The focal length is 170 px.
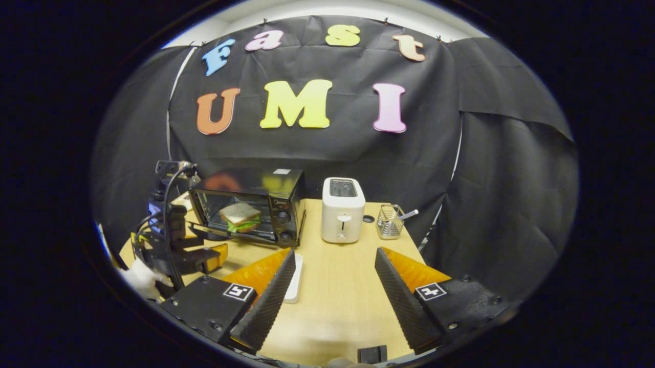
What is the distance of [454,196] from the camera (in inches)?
28.36

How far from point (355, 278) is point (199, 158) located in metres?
1.085

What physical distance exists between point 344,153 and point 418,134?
397mm

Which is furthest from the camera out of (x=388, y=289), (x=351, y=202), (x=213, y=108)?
(x=213, y=108)

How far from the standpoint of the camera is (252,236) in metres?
0.428

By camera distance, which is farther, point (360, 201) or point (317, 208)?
point (317, 208)

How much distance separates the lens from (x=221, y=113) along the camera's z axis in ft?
2.177

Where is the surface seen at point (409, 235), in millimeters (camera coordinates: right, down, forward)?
(301, 206, 538)

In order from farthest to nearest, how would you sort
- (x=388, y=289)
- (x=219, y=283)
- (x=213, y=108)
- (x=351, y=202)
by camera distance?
(x=213, y=108) → (x=351, y=202) → (x=388, y=289) → (x=219, y=283)

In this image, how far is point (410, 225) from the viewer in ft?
2.939

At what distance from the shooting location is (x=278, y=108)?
69.9 centimetres

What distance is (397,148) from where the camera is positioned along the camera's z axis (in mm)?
727

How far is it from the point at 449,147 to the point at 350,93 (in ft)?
2.004

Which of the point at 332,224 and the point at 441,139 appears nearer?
the point at 332,224

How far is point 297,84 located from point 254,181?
0.598 meters

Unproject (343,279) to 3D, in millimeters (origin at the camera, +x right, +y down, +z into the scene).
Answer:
(36, 272, 363)

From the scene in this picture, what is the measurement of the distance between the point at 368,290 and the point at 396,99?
2.846 ft

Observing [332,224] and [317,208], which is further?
[317,208]

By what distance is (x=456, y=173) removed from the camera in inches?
27.79

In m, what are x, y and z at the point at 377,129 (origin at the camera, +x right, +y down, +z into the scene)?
(0.229, -0.314, 0.699)

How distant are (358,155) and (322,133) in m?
0.211

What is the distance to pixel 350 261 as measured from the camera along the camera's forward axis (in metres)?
0.427

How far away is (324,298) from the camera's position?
0.992 ft
